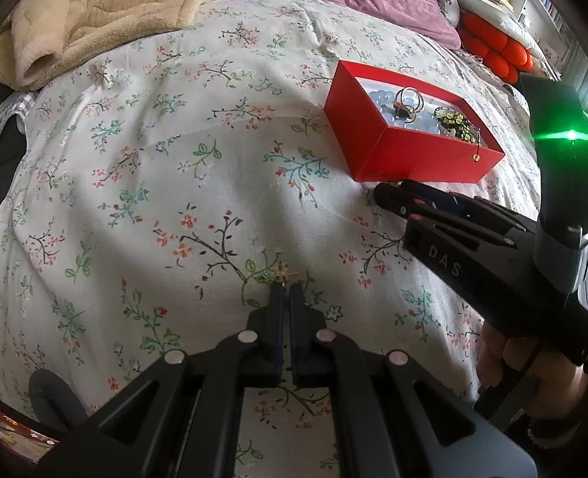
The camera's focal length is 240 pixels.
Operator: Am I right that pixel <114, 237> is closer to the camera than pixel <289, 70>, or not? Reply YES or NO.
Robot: YES
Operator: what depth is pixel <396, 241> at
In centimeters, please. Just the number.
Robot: 15.5
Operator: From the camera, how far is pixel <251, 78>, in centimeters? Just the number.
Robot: 19.6
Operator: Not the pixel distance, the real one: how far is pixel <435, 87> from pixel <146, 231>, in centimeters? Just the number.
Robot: 30.0
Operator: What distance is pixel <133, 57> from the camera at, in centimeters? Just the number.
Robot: 19.9
